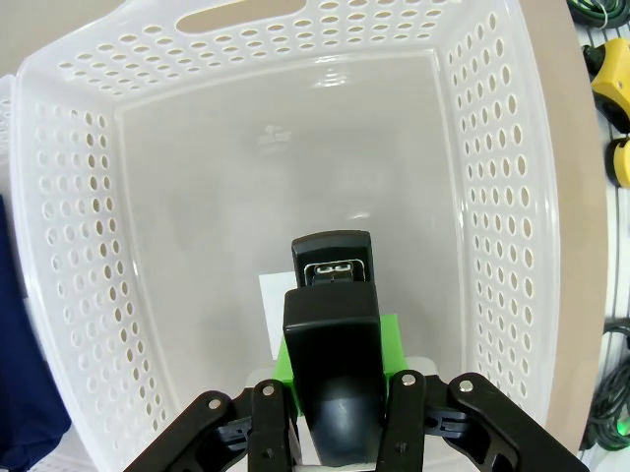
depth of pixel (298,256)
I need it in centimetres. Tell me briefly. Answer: Roughly 13.6 cm from the viewpoint.
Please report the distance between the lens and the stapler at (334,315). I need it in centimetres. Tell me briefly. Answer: The stapler at (334,315) sits about 9.3 cm away.
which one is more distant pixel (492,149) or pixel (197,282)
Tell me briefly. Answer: Pixel (197,282).
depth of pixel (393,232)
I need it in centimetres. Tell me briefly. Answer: It's about 18.3 cm away.
